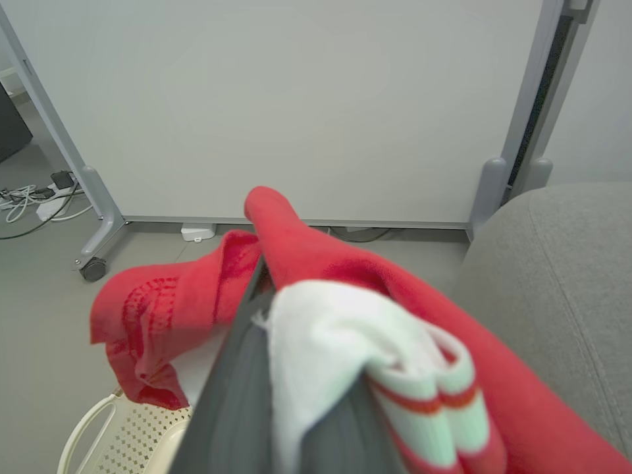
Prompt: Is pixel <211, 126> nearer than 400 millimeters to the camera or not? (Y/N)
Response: N

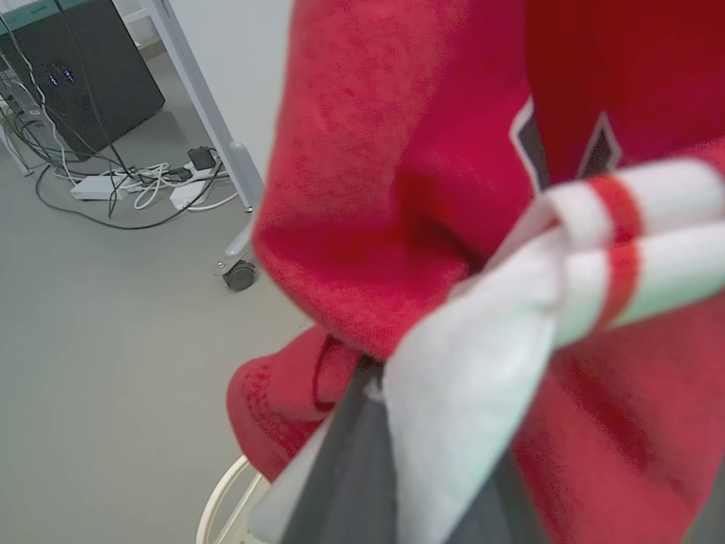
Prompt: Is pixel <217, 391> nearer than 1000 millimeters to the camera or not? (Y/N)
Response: Y

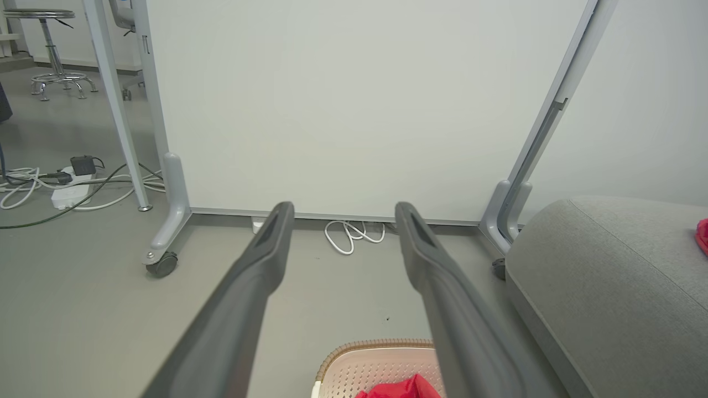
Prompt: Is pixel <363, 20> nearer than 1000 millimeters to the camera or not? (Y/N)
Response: Y

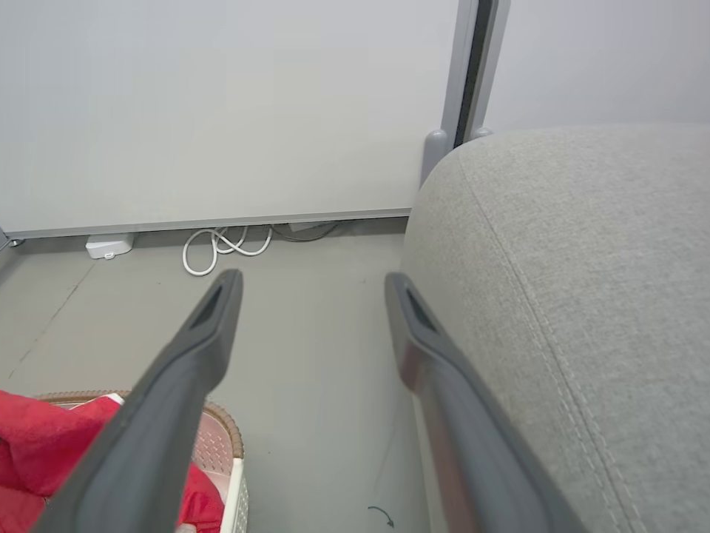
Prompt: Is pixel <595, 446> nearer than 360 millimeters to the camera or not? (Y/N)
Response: Y

